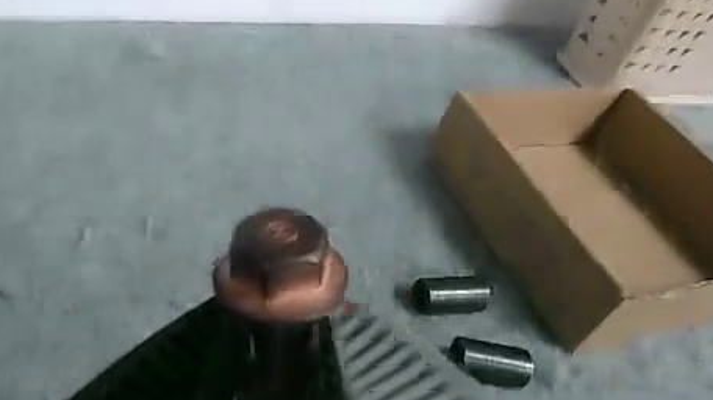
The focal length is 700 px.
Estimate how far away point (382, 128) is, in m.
0.454
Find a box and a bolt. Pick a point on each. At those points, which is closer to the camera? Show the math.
Box: pixel (498, 182), depth ≈ 38.2 cm
Bolt: pixel (280, 261), depth ≈ 10.4 cm
Compare the depths: 10.4 < 38.2
Answer: bolt
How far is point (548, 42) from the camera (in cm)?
62.6
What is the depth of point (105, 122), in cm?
38.7
